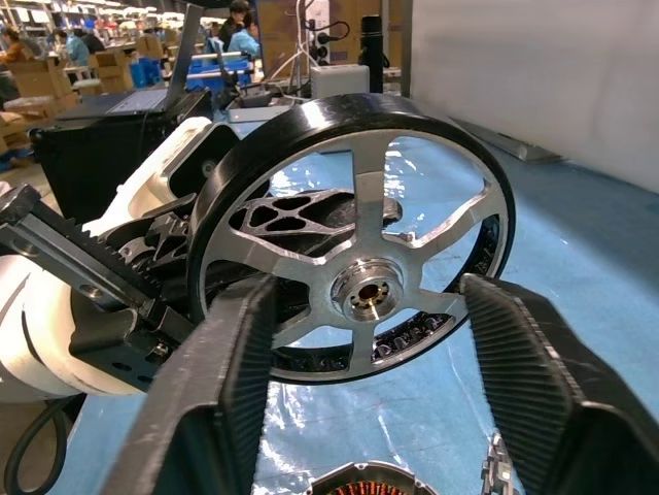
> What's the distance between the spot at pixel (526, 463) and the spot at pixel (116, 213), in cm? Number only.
14.9
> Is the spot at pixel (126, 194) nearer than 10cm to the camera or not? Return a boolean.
False
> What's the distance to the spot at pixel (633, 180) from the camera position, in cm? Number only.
67.2
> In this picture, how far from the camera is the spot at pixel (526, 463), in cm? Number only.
7.2
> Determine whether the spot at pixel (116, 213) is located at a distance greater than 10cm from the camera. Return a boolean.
True
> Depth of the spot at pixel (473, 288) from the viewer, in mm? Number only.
93
